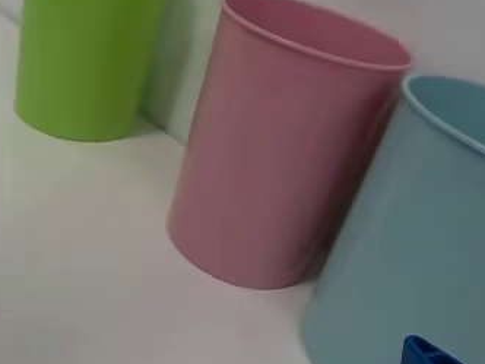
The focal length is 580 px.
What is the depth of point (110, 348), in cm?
42.0
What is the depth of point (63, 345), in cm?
41.2
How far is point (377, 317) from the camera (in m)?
0.402
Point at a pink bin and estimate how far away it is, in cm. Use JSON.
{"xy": [284, 120], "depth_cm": 43.2}
